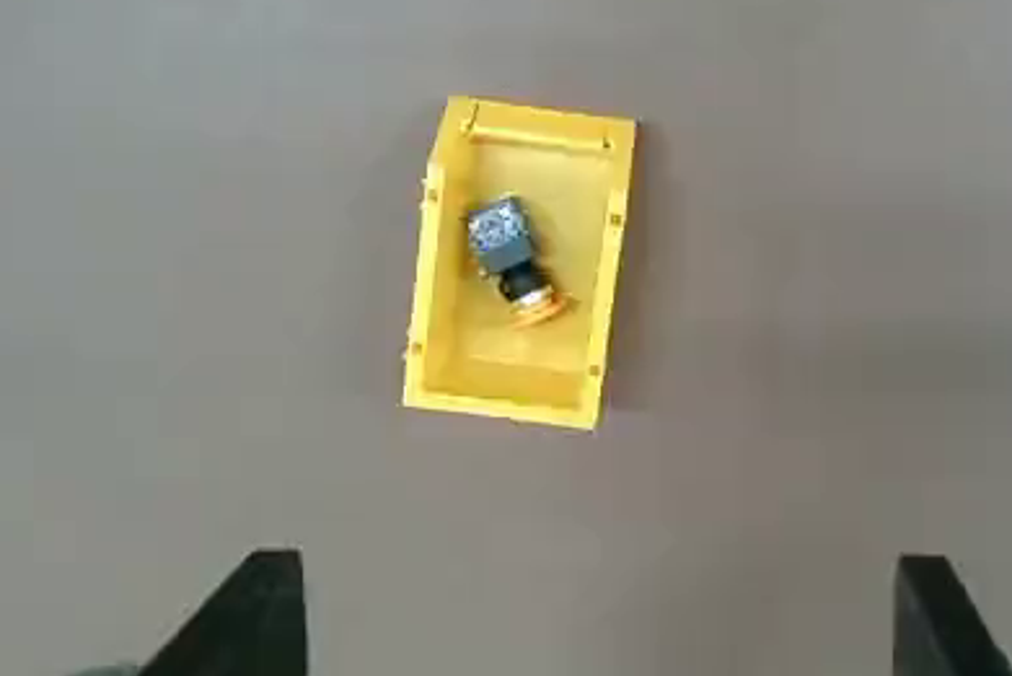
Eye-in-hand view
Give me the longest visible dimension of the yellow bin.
approx. 0.184 m
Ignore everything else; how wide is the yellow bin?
approx. 0.116 m
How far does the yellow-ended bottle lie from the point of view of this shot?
approx. 0.613 m
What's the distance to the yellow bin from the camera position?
approx. 0.633 m
